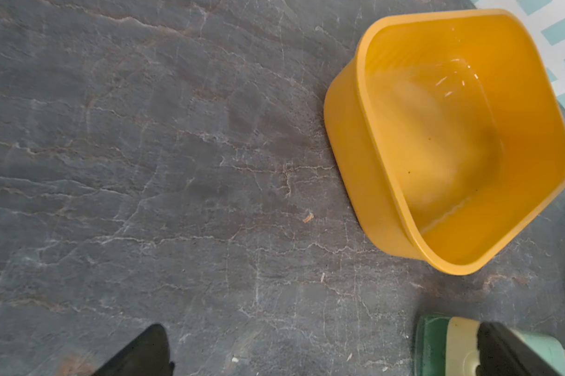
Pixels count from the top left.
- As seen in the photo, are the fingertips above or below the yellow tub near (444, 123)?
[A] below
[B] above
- A
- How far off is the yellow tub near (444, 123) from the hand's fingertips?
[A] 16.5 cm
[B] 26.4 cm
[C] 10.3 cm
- B
